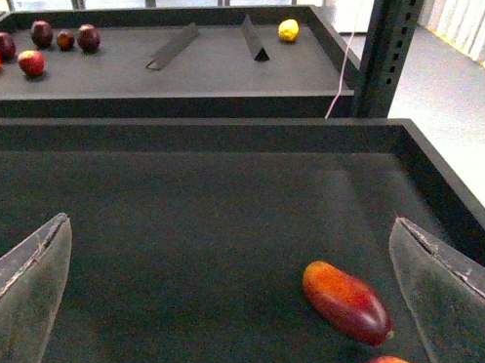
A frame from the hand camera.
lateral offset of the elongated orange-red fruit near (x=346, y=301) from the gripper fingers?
right by 173 mm
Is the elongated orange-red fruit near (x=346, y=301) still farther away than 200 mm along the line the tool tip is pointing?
yes
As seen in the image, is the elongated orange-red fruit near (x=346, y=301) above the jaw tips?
no
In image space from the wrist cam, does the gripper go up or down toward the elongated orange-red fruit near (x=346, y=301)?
down
